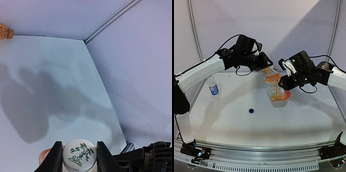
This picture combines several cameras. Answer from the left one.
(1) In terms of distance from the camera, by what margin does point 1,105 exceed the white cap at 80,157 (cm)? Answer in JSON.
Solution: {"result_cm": 22.3}
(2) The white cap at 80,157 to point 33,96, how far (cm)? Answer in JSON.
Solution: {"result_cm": 36.1}
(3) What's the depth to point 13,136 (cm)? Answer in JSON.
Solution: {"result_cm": 30.0}
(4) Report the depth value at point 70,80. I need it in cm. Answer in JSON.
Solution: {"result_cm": 54.3}
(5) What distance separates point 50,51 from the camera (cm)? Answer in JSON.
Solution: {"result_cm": 52.2}
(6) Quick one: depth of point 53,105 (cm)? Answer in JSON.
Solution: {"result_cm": 43.9}
